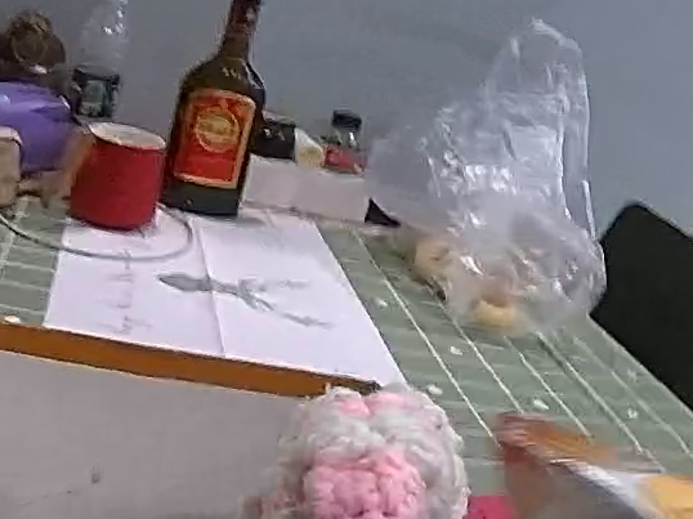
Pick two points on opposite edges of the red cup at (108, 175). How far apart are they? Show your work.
True size ≈ 8.8 cm
Edge pixels: (74, 169), (162, 186)
Apparent size = √((162 - 74)² + (186 - 169)²) = 90 px
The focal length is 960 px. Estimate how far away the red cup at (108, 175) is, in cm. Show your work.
Depth = focal length × true size / apparent size = 960 × 8.8 / 90 = 93.9 cm
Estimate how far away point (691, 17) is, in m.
1.301
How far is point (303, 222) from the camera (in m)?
1.131
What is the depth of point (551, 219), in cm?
94.9
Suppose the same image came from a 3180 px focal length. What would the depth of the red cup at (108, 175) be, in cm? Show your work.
Depth = focal length × true size / apparent size = 3180 × 8.8 / 90 = 310.9 cm
